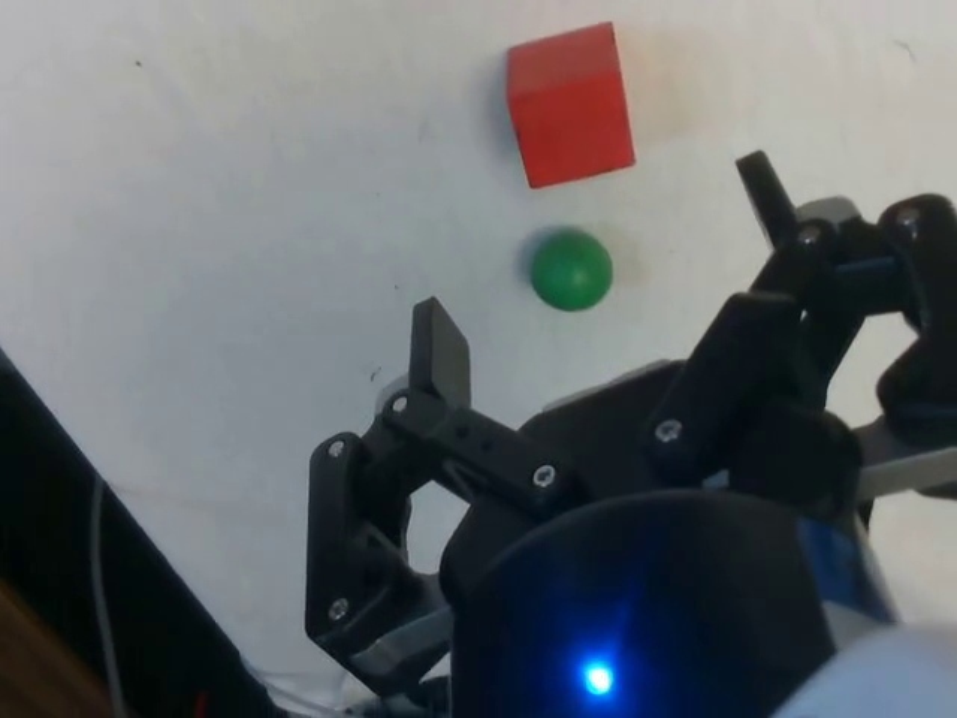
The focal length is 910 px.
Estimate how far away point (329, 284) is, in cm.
52.7
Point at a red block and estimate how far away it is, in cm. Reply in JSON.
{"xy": [565, 89], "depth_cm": 38.8}
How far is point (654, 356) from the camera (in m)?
0.554
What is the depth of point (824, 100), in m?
0.439
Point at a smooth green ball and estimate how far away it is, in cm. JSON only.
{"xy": [570, 262], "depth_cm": 47.0}
